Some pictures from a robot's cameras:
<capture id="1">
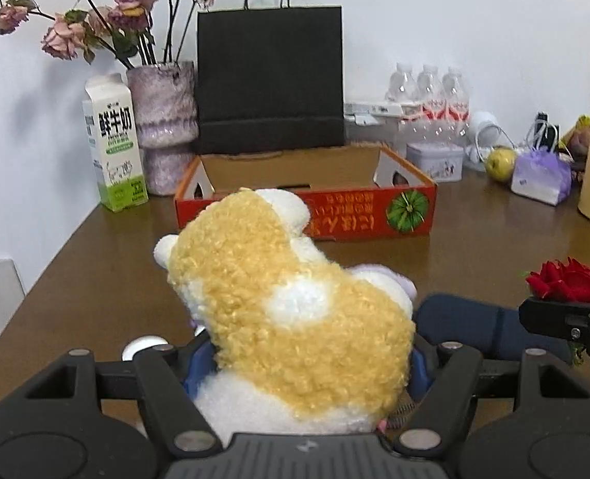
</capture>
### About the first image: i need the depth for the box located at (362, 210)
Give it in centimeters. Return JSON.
{"answer_cm": 46.8}

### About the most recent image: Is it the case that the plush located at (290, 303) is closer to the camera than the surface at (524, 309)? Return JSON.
{"answer": true}

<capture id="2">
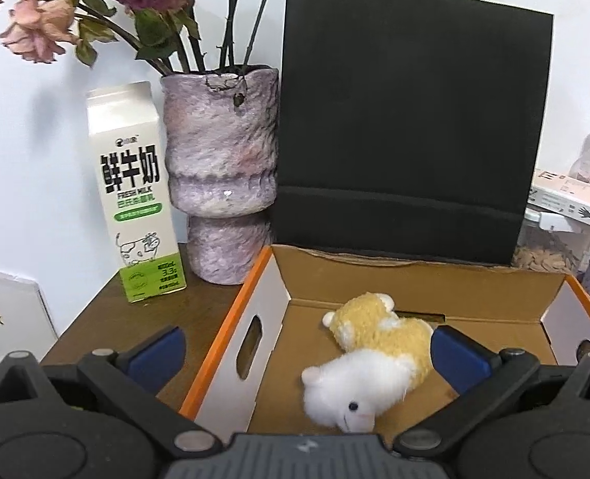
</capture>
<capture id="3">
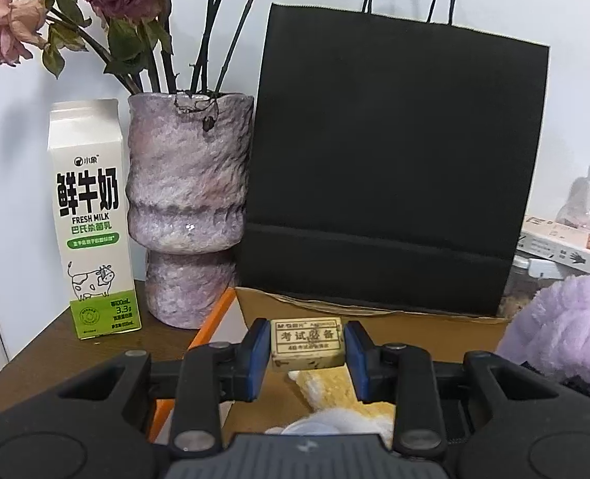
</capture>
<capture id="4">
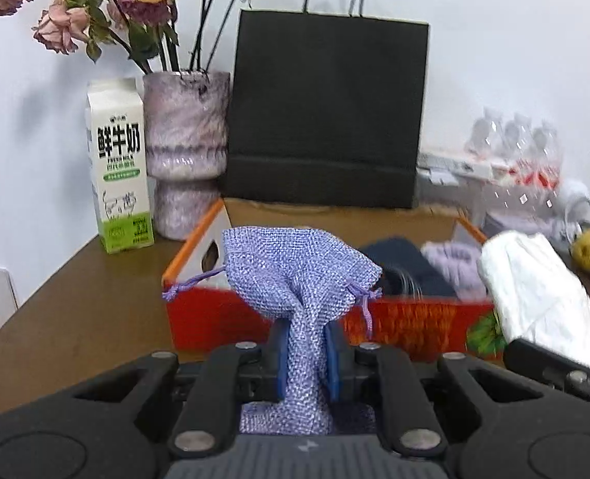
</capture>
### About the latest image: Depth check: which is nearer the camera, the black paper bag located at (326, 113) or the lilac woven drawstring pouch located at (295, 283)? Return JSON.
{"answer": "lilac woven drawstring pouch"}

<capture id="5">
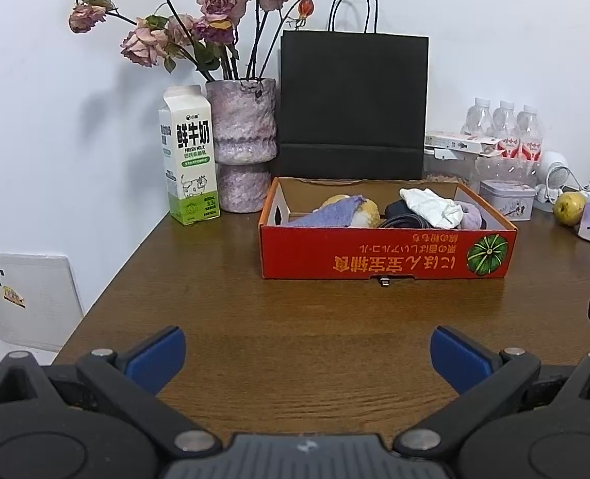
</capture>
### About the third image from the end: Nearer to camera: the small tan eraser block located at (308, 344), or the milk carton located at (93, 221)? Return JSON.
{"answer": "small tan eraser block"}

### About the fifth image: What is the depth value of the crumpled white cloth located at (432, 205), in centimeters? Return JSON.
{"answer_cm": 51.6}

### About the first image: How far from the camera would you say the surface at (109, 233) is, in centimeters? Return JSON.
{"answer_cm": 54.1}

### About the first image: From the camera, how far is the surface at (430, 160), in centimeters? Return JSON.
{"answer_cm": 68.4}

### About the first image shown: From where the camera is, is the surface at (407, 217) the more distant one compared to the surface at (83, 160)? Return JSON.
{"answer": false}

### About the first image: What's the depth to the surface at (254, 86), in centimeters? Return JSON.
{"answer_cm": 62.4}

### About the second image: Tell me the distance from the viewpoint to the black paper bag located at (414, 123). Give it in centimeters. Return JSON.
{"answer_cm": 33.0}

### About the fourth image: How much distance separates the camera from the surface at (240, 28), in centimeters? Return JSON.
{"answer_cm": 44.4}

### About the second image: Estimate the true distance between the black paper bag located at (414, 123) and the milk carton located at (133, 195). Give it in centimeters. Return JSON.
{"answer_cm": 28.1}

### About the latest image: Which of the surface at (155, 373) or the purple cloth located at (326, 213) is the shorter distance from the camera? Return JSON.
{"answer": "surface at (155, 373)"}

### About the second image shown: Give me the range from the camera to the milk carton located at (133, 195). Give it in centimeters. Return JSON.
{"answer_cm": 36.4}

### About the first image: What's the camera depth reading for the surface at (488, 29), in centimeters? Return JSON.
{"answer_cm": 71.0}

